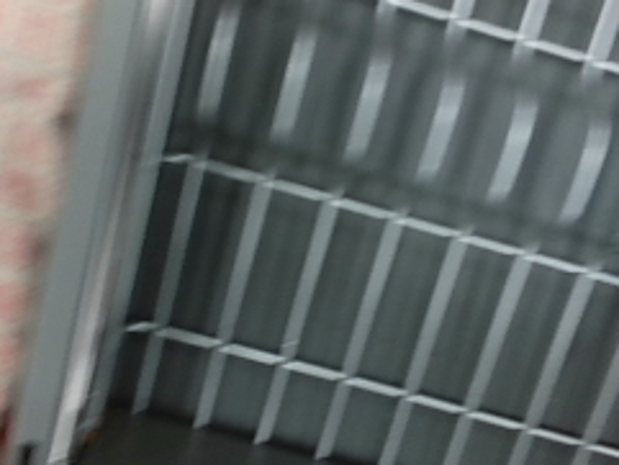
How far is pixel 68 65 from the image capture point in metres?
0.28

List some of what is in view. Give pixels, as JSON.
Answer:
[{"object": "rack wires", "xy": [394, 242]}]

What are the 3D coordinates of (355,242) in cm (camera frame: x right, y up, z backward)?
(2.2, -0.5, -37.2)

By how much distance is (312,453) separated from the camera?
0.39 meters

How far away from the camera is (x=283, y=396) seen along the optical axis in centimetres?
38.9

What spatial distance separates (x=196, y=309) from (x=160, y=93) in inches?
4.70

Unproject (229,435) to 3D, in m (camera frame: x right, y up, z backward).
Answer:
(-0.038, -0.098, -0.381)

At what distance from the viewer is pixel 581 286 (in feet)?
1.24

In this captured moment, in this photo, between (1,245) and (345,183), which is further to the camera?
(345,183)

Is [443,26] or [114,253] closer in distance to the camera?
[114,253]

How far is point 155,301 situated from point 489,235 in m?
0.16

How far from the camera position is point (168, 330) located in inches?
14.75

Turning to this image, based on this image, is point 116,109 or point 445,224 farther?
point 445,224

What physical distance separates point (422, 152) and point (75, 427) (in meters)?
0.19

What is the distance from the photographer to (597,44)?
354mm

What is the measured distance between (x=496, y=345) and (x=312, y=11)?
0.18 metres

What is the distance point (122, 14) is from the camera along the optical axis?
0.851ft

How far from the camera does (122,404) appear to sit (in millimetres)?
377
